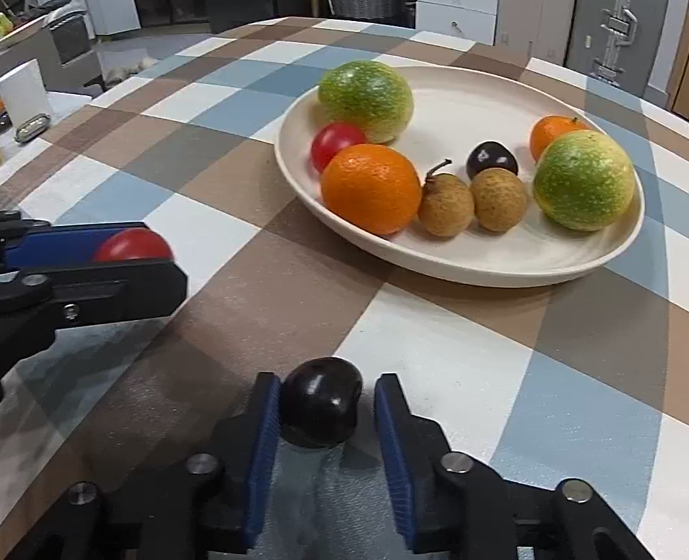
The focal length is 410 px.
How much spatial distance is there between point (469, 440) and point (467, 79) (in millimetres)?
247

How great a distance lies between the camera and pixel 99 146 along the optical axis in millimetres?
271

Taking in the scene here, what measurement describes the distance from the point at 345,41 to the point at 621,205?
0.355m

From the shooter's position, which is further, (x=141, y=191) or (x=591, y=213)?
(x=141, y=191)

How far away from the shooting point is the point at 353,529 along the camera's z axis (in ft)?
0.351

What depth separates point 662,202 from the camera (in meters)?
0.207

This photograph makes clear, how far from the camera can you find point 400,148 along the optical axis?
23.0 centimetres

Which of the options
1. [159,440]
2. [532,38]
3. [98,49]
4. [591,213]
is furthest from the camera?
[98,49]

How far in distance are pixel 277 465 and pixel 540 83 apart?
0.385 m

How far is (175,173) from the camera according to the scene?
231mm

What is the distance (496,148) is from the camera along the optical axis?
19.0cm

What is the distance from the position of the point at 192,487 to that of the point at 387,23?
2061mm

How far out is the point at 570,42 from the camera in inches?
48.87

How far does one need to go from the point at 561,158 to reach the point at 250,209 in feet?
0.512

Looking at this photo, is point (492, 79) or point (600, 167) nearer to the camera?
point (600, 167)

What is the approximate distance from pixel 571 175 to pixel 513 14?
1651mm

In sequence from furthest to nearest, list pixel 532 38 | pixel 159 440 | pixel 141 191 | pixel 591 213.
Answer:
pixel 532 38 → pixel 141 191 → pixel 591 213 → pixel 159 440

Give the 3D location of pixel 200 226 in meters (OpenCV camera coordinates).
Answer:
(-0.074, -0.028, 0.197)

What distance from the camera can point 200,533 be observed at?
2.34 inches

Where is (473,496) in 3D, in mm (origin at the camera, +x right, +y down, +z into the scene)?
(25, 41, 66)

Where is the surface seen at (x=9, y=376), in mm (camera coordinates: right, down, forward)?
(-160, 46, 139)

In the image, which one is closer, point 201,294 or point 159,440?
point 159,440

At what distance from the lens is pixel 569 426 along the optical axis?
0.407 feet
